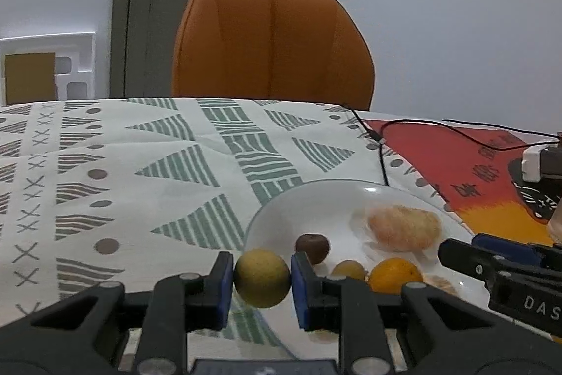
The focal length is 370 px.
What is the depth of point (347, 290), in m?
0.095
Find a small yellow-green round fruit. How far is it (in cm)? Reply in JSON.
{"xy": [261, 270], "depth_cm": 13.0}
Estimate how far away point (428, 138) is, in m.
0.551
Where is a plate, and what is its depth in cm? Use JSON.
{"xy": [331, 208], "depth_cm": 29.6}
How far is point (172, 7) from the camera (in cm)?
144.9
